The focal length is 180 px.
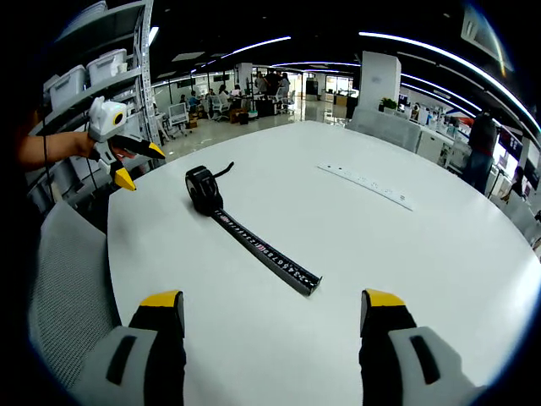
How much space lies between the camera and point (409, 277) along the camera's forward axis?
215mm

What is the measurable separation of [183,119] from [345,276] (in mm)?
4533

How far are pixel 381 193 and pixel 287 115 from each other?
5.286m

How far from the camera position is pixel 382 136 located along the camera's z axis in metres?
0.819

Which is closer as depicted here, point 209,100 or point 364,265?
point 364,265

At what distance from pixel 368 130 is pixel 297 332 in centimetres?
106.5

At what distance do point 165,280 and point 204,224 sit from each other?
13.3cm

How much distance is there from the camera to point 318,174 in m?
0.466

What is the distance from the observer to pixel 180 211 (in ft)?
1.178

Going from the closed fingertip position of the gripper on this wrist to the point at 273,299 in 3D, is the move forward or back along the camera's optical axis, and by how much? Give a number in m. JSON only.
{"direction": "forward", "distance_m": 0.088}

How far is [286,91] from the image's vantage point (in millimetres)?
4864

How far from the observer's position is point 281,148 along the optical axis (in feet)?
2.049

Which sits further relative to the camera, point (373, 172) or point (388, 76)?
point (388, 76)

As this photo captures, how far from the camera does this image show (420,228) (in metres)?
0.295

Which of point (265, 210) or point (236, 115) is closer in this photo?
point (265, 210)

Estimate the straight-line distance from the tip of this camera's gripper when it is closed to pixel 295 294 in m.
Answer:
0.108

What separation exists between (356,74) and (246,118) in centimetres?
362.2

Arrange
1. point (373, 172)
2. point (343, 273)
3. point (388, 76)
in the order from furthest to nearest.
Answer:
point (388, 76), point (373, 172), point (343, 273)

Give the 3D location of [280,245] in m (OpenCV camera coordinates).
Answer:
(0.011, 0.059, 0.284)

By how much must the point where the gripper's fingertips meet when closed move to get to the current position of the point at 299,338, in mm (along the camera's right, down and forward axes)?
(27, 91, 44)

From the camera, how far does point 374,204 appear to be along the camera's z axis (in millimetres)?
362

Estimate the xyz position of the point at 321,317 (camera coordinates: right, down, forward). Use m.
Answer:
(0.060, 0.136, 0.189)

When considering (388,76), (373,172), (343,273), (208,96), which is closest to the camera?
(343,273)

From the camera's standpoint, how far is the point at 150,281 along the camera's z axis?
221mm

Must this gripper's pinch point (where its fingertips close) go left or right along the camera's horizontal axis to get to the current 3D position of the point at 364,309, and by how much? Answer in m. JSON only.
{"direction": "right", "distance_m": 0.049}

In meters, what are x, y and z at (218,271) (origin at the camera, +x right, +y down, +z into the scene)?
(-0.082, 0.092, 0.246)

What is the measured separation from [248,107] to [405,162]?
194.71 inches
